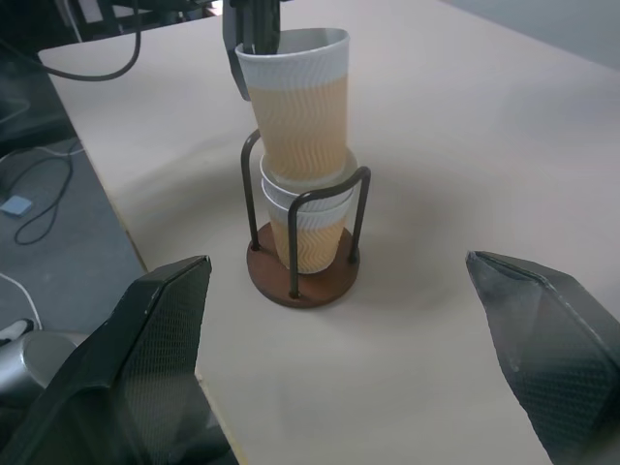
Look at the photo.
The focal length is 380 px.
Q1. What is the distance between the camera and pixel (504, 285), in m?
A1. Roughly 0.085 m.

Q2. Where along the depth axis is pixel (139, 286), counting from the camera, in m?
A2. I'd say 0.074 m.

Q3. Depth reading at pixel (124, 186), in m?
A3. 0.420 m or so.

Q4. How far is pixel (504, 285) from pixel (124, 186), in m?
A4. About 0.419 m apart.

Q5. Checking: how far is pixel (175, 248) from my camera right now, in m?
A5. The depth is 0.362 m.

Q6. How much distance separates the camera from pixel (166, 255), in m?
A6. It's 0.357 m away.

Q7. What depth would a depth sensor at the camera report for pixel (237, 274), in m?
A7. Approximately 0.343 m.

